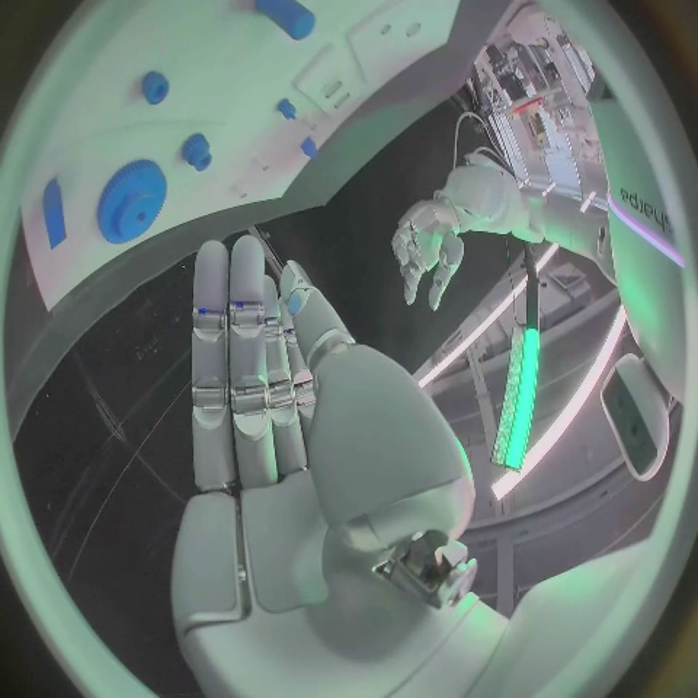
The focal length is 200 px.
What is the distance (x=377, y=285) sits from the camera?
1153 millimetres

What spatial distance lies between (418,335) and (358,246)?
26.12 inches

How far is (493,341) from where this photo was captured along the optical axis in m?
2.86

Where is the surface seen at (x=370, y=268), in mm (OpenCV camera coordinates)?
(165, -376, 1101)

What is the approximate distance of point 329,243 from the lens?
1020mm

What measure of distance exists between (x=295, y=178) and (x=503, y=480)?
5.726ft

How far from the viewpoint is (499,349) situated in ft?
9.00

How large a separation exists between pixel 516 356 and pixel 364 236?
865mm

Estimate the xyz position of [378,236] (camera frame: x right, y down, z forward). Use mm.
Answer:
(207, -504, 1018)

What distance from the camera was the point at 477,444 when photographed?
238.3cm

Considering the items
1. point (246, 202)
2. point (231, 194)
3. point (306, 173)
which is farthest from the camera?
point (306, 173)

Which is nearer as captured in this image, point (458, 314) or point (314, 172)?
point (314, 172)

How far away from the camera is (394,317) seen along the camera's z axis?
49.67 inches

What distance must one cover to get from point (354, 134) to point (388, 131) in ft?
0.69

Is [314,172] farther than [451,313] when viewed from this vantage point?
No

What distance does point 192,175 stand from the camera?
13.2 cm

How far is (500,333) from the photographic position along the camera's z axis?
2.81 metres

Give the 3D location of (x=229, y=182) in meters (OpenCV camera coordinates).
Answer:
(-0.146, -0.173, 0.194)

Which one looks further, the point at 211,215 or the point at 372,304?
the point at 372,304

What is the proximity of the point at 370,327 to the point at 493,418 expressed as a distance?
1.90 meters

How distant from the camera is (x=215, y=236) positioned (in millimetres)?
280

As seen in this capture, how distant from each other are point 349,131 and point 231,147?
27.8 cm

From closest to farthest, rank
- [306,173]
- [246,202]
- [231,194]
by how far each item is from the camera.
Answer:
[231,194] < [246,202] < [306,173]
